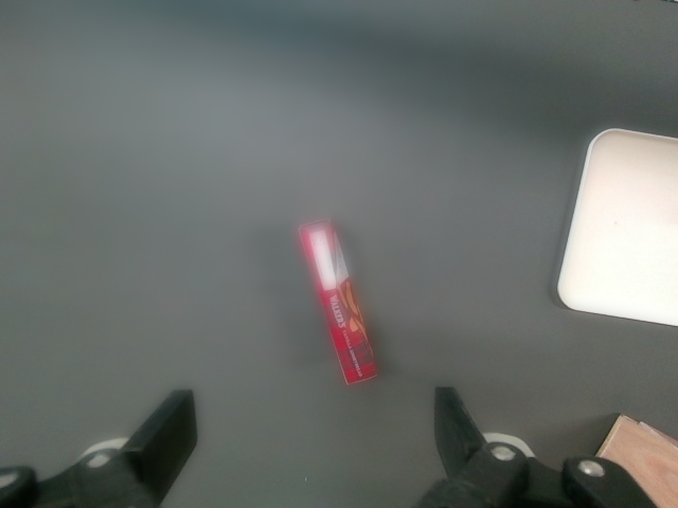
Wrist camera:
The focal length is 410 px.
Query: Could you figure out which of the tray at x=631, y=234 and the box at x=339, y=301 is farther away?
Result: The tray.
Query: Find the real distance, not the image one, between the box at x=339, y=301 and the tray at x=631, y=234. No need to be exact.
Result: 45 cm.
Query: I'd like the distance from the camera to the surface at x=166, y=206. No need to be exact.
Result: 60 cm.
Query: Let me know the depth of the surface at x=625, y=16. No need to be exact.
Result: 57 cm.
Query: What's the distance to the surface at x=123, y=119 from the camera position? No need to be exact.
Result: 58 cm.
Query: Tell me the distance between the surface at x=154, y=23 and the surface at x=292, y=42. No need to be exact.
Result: 19 cm.
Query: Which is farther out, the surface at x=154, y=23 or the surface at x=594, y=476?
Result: The surface at x=154, y=23.
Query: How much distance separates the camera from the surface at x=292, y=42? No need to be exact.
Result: 57 cm.
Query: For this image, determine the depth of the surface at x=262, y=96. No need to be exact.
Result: 58 cm.
